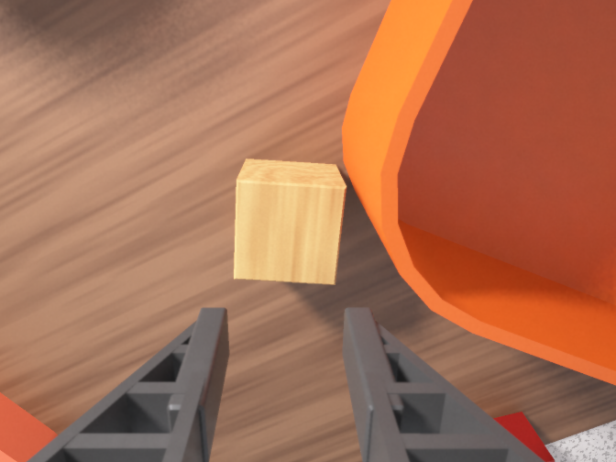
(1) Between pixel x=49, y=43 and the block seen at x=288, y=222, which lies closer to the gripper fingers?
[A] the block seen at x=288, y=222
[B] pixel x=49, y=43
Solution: [A] the block seen at x=288, y=222
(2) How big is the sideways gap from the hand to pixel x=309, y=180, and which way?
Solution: 8 mm to the right
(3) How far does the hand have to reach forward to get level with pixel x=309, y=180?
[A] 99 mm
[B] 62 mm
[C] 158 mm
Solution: [B] 62 mm
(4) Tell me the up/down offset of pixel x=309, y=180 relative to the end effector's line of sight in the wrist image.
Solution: 19 mm up
